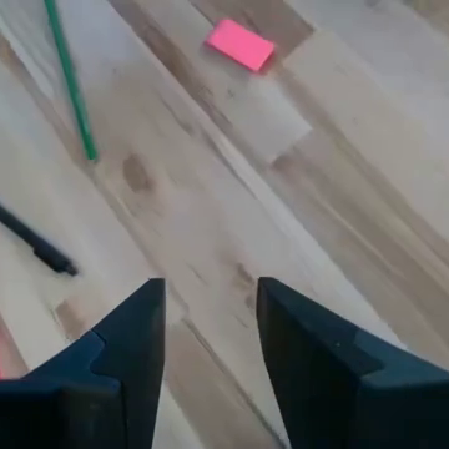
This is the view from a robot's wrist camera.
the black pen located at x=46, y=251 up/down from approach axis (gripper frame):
7 centimeters down
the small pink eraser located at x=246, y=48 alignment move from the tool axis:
3 centimeters to the right and 7 centimeters up
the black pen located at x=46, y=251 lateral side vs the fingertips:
left
